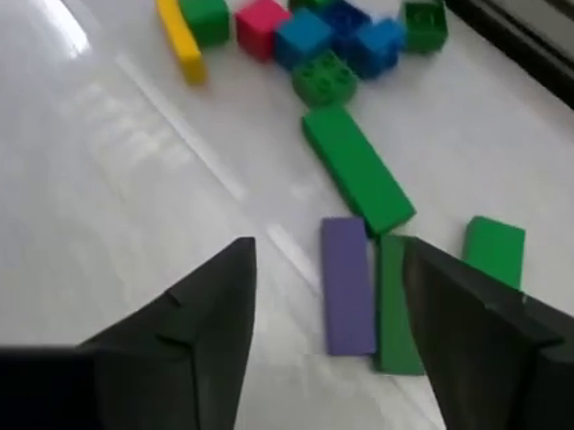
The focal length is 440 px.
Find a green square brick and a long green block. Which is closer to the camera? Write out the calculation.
Green square brick: at (203, 4), depth ≈ 30.7 cm
Long green block: at (372, 192), depth ≈ 26.5 cm
Depths: 26.5 < 30.7
Closer to the camera: long green block
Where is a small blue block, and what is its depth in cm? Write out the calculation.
Position in the image: (305, 35)
Endpoints: (275, 59), (322, 22)
Size in the image = √((322 - 275)² + (59 - 22)²) = 60 px
Real size ≈ 4.1 cm
Distance = focal length · real size / size in the image = 440 · 4.1 / 60 = 30.1 cm
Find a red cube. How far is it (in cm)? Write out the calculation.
Position in the image: (259, 16)
Endpoints: (243, 48), (276, 3)
Size in the image = √((276 - 243)² + (48 - 3)²) = 56 px
Real size ≈ 3.9 cm
Distance = focal length · real size / size in the image = 440 · 3.9 / 56 = 30.6 cm
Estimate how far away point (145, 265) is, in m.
0.26
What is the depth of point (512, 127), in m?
0.30
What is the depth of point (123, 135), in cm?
29.6
